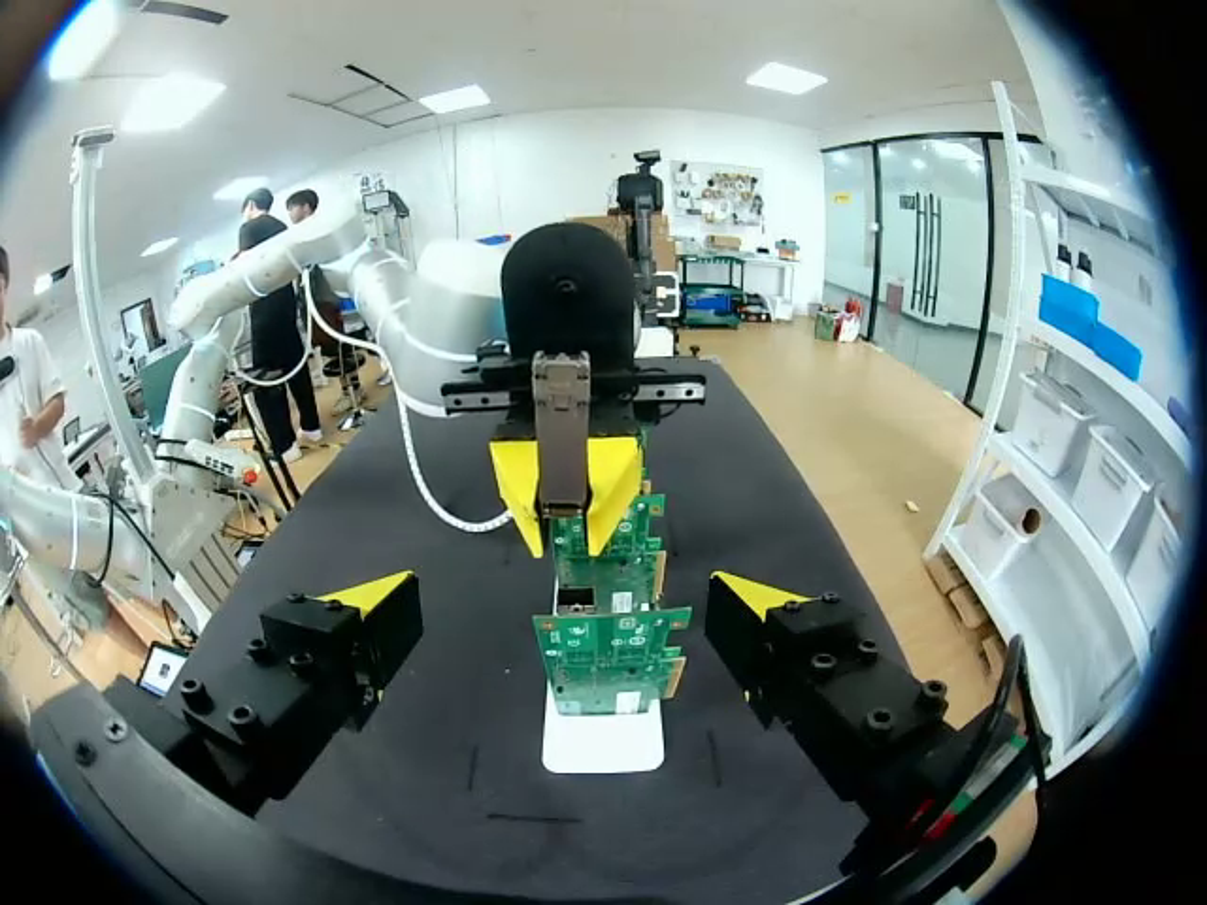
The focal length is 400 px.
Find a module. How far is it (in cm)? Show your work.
Pixel: (561, 430)
Edge pixels: (536, 435), (587, 435)
Size in pixels = 587 − 536 = 51 px
Real size ≈ 1.3 cm
Depth = focal length × real size / size in pixels = 400 × 1.3 / 51 = 10.2 cm
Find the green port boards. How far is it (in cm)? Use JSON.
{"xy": [608, 632], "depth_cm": 15.2}
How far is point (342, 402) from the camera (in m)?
2.868
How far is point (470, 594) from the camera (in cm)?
33.5
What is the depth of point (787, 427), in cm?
202.6
